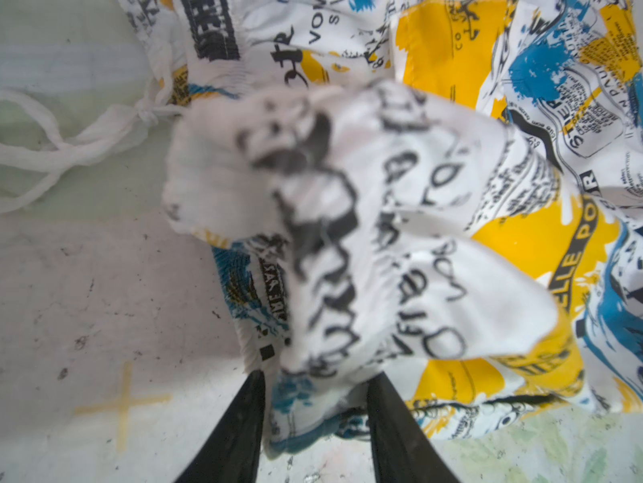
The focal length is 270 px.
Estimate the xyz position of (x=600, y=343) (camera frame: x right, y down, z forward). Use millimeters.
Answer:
(137, 47, 137)

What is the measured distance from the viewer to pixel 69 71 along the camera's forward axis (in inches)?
4.38

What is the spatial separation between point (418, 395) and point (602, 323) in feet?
0.37

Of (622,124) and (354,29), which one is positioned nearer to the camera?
(354,29)

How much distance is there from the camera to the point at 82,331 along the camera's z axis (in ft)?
0.36

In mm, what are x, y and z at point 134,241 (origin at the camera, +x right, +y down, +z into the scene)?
(-81, 0, 117)

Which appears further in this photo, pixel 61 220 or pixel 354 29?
pixel 354 29

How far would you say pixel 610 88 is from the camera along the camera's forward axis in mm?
218

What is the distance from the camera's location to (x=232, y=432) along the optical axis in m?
0.07

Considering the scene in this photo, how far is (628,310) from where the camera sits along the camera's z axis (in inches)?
5.53

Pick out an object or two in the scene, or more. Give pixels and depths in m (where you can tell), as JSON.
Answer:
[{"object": "white drawstring", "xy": [25, 138], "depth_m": 0.105}, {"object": "gathered waistband", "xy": [359, 209]}]

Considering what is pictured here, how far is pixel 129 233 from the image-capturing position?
0.12 meters

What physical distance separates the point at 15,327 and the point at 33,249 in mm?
28

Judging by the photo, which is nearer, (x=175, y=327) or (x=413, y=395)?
(x=413, y=395)

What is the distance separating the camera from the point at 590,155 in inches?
8.19

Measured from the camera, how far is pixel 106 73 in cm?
11.6

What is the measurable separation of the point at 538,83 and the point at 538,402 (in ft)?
0.73

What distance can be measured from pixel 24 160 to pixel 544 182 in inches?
7.60
